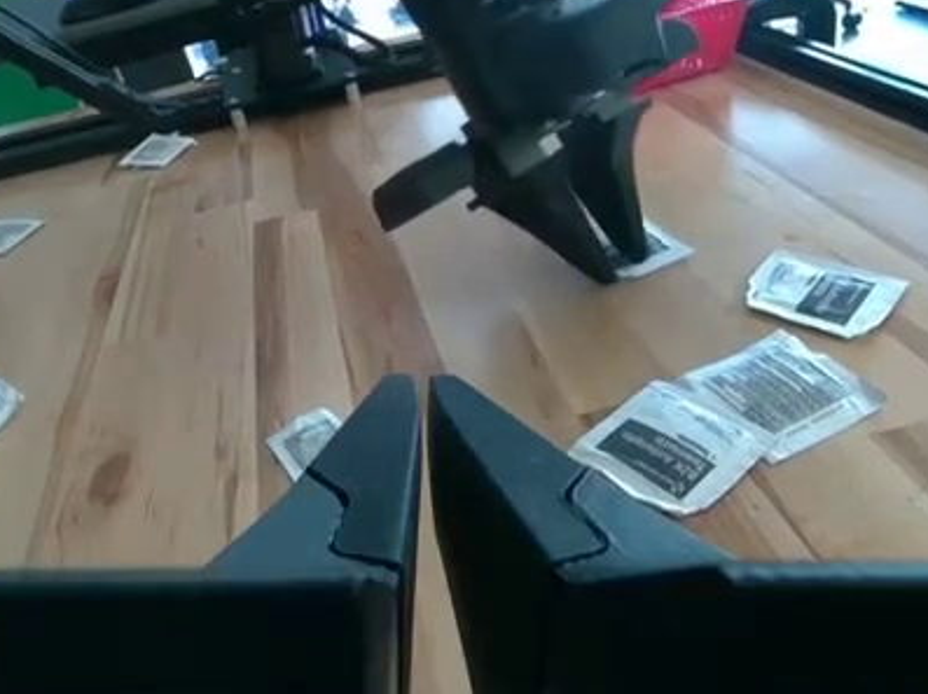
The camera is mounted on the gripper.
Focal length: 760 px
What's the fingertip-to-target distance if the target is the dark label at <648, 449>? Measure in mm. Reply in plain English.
Measured at the fingertips, my distance to the dark label at <648, 449> is 201 mm.

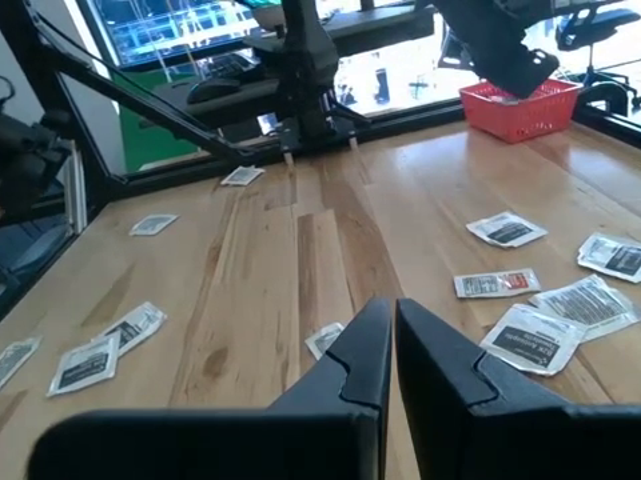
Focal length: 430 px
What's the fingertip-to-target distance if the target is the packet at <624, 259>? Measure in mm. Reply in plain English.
Measured at the fingertips, my distance to the packet at <624, 259> is 303 mm.

